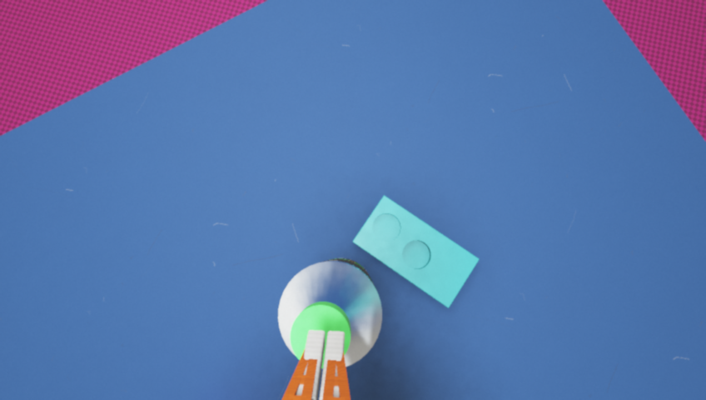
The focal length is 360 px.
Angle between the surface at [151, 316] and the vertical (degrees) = 90
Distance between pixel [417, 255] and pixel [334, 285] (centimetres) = 18.7
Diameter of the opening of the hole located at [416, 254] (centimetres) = 3.0
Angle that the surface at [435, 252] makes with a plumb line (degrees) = 89
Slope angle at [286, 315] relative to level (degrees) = 62
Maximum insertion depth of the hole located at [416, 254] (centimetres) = 0.8
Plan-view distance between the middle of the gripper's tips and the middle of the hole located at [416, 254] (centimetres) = 8.2
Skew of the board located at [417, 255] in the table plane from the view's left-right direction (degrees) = 34
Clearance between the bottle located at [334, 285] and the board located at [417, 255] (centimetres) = 1.5
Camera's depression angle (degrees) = 82
